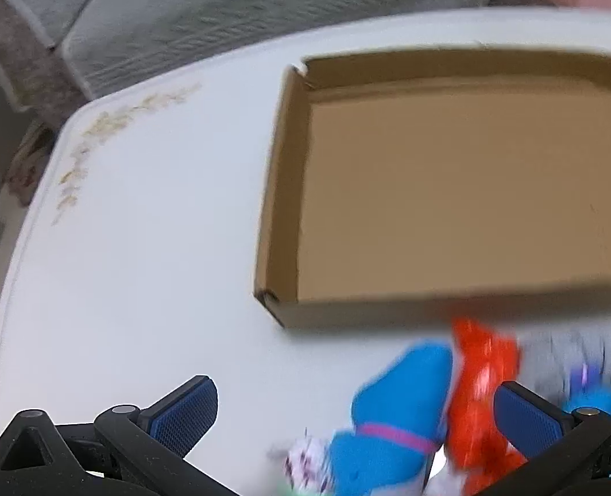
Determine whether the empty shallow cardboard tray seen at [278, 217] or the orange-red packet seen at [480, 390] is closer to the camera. the orange-red packet
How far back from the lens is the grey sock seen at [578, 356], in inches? approx. 7 in
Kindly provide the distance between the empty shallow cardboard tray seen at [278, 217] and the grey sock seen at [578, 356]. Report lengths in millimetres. approx. 187 mm
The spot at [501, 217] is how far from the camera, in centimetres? approx. 26 cm
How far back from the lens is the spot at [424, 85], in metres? approx. 0.33 m
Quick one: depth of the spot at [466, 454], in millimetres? approx. 173 mm
